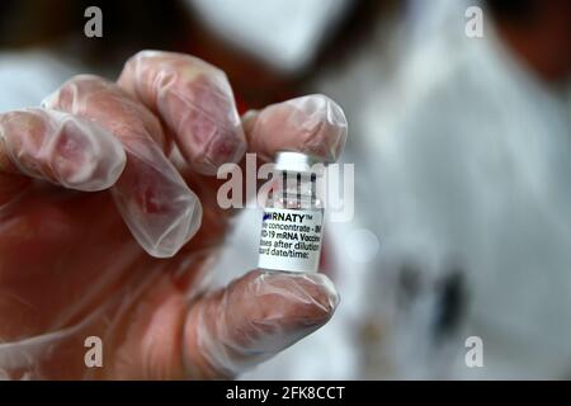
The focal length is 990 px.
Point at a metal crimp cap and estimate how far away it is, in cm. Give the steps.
Location: (296, 163)
Endpoints: (274, 160), (324, 165)
Size in the image = √((324 − 274)² + (165 − 160)²) = 50 px
Real size ≈ 1.3 cm
Distance = focal length × real size / size in the image = 990 × 1.3 / 50 = 25.7 cm
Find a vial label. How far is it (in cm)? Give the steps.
Location: (291, 240)
Endpoints: (267, 268), (316, 209)
Size in the image = √((316 − 267)² + (268 − 209)²) = 77 px
Real size ≈ 2.0 cm
Distance = focal length × real size / size in the image = 990 × 2.0 / 77 = 25.7 cm
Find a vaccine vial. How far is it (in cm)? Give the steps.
Location: (292, 216)
Endpoints: (287, 270), (298, 152)
Size in the image = √((298 − 287)² + (270 − 152)²) = 119 px
Real size ≈ 3.1 cm
Distance = focal length × real size / size in the image = 990 × 3.1 / 119 = 25.8 cm
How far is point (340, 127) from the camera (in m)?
0.270
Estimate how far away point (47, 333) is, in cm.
27.8
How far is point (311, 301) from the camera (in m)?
0.261
